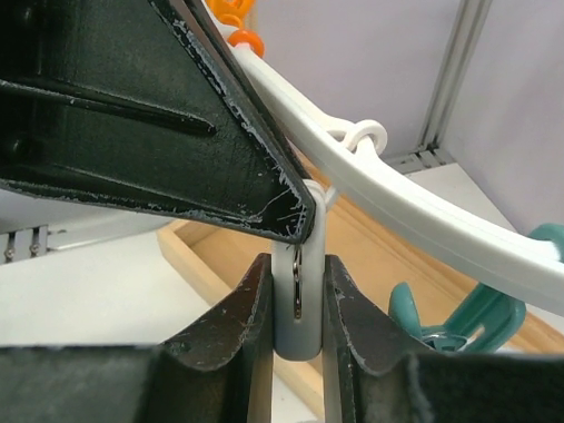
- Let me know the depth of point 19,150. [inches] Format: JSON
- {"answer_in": 4.2}
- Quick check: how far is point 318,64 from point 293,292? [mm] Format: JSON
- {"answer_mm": 542}
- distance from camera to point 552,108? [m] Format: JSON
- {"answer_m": 0.532}
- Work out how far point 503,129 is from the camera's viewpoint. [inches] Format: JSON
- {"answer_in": 24.3}
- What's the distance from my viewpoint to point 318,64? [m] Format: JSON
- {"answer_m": 0.610}
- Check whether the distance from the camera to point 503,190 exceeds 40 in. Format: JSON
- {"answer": false}
